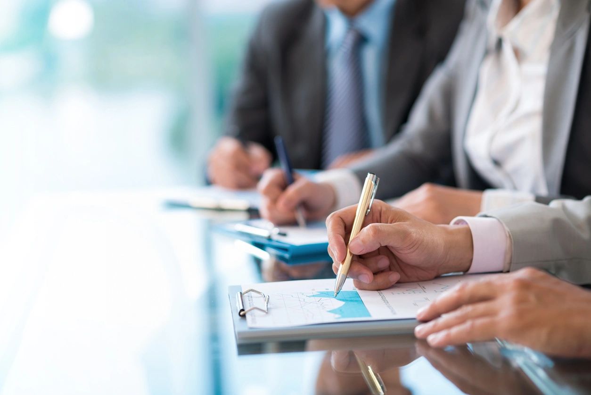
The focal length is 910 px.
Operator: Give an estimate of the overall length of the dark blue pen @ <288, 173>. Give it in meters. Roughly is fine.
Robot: 0.14m
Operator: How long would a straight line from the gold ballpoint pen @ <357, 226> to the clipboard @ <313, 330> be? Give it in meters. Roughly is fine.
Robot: 0.15m
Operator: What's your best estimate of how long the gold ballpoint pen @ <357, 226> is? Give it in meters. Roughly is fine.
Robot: 0.14m
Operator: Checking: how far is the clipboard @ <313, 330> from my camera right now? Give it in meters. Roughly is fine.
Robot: 0.88m
